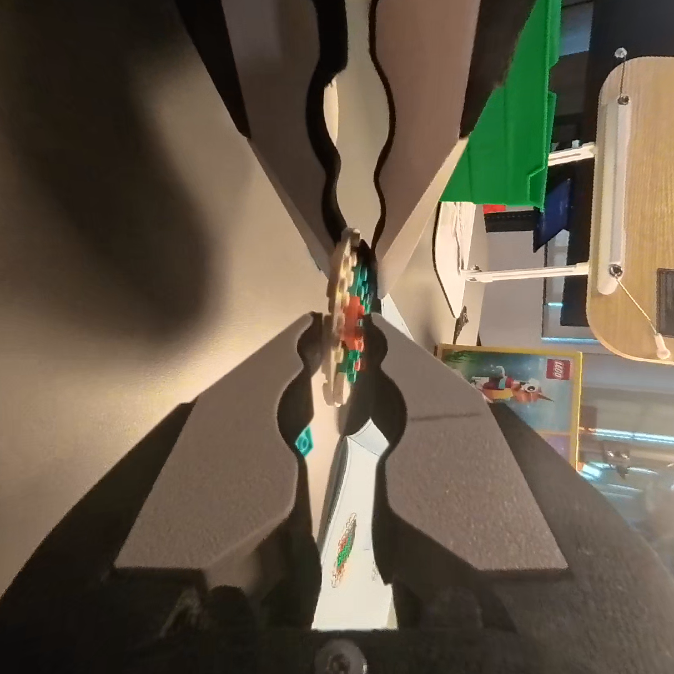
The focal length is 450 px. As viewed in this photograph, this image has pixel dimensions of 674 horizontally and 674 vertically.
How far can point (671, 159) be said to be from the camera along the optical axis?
0.470m

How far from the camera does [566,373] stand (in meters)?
0.429

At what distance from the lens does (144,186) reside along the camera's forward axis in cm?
14.0

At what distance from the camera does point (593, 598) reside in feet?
0.191

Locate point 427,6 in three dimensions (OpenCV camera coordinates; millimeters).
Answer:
(22, -79, 111)

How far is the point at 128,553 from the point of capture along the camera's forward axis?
2.57 inches

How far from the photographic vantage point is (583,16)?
2.321m

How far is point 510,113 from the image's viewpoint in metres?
0.298

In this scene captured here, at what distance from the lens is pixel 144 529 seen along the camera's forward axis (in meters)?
0.069

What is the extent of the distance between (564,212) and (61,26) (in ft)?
5.931

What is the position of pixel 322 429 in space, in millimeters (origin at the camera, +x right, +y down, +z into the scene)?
(-8, 54, 254)

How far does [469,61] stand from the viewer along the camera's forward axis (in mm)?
116

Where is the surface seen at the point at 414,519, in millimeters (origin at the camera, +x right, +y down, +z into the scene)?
(12, 29, 69)

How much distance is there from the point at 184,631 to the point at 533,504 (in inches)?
2.20
